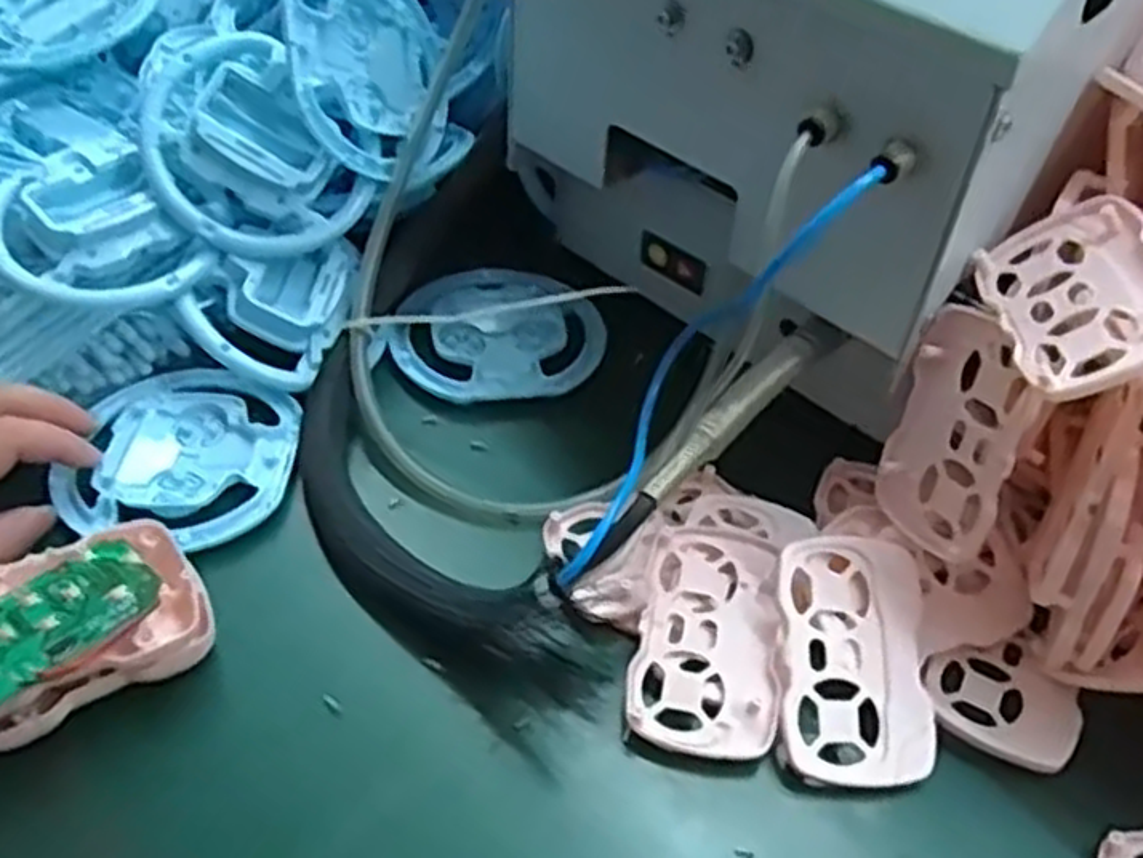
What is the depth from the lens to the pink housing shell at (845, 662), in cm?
37.9
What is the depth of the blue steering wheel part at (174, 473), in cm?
44.9
